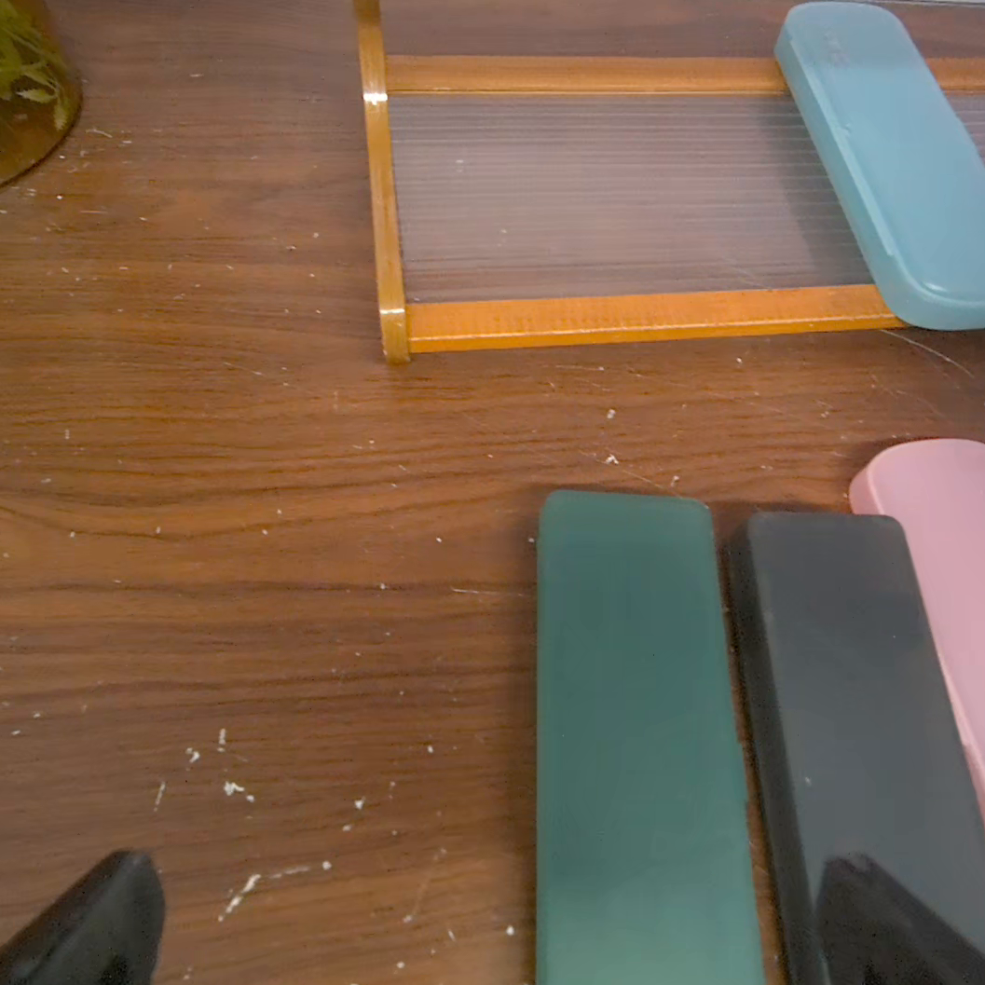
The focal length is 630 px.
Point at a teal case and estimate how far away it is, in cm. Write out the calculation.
Location: (647, 877)
Opposite edges: (538, 757), (742, 757)
Apparent size = 742 - 538 = 204 px
Real size ≈ 7.1 cm
Distance from the camera = focal length * real size / apparent size = 630 * 7.1 / 204 = 21.9 cm
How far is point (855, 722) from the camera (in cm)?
22.7
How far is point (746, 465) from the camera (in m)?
0.297
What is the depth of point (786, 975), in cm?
21.5
